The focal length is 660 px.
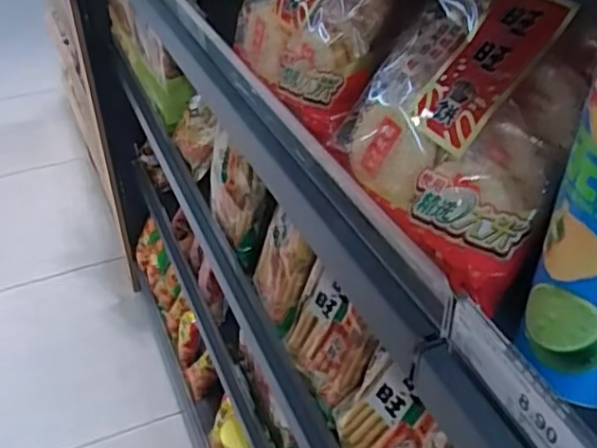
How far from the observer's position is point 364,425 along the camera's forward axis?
1.950ft

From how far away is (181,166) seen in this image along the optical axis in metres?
1.01

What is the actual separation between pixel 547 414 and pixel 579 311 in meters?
0.05

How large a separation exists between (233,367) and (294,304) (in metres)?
0.40

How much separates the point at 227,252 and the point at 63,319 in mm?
1049

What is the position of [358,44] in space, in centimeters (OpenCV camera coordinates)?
(4.2, -12.7, 46.8)

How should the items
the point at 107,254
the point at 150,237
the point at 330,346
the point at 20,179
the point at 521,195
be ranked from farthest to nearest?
the point at 20,179 → the point at 107,254 → the point at 150,237 → the point at 330,346 → the point at 521,195

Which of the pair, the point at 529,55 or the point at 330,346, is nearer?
the point at 529,55

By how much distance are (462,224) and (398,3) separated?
0.17 m

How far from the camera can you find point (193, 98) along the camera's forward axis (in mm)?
954

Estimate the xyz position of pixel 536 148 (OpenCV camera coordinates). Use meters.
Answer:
(0.127, -0.040, 0.358)

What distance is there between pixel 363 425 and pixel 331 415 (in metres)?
0.05

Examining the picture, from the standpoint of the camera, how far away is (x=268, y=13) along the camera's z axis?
537 millimetres

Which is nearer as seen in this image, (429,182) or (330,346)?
(429,182)

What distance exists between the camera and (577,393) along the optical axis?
334 millimetres

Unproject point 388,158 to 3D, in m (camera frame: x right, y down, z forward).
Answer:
(0.057, -0.042, 0.425)

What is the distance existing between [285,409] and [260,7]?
570 mm

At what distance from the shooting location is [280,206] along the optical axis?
0.73 m

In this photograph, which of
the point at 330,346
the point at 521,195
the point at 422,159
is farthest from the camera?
the point at 330,346

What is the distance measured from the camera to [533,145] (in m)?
0.36

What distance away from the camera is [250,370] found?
1.03m

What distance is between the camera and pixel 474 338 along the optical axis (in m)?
0.34

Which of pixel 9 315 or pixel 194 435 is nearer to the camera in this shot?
pixel 194 435
